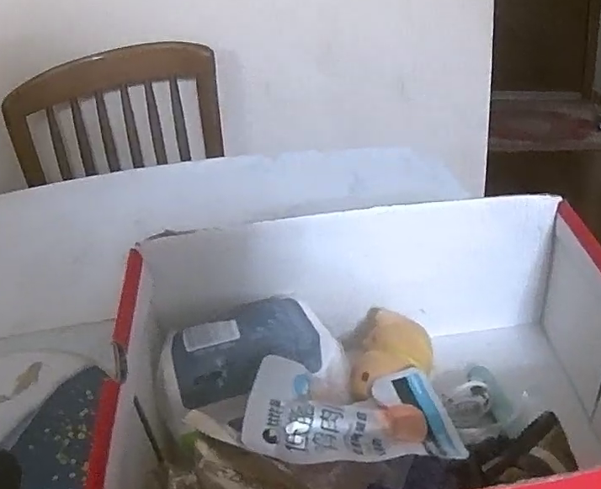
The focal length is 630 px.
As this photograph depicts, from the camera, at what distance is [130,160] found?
1.31 m

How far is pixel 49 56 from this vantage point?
118.7 cm

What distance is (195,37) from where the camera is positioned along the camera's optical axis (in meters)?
1.20

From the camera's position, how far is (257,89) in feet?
4.18

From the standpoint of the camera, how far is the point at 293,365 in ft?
1.07

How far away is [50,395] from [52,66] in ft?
3.22

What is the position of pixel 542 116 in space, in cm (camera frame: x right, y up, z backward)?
(102.1, 58.9, -254.7)

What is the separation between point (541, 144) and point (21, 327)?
7.349ft

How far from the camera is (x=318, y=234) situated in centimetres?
38.3

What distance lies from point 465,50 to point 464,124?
17.3 centimetres

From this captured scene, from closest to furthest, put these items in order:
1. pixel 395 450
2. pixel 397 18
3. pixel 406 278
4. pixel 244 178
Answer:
pixel 395 450, pixel 406 278, pixel 244 178, pixel 397 18

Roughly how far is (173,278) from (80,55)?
0.99m

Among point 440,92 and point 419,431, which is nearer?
point 419,431

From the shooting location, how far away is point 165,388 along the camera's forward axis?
33.9cm

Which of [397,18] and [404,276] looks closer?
[404,276]

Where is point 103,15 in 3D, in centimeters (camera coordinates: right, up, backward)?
(-39.4, 47.1, -115.9)

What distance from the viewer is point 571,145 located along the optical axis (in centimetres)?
233.5
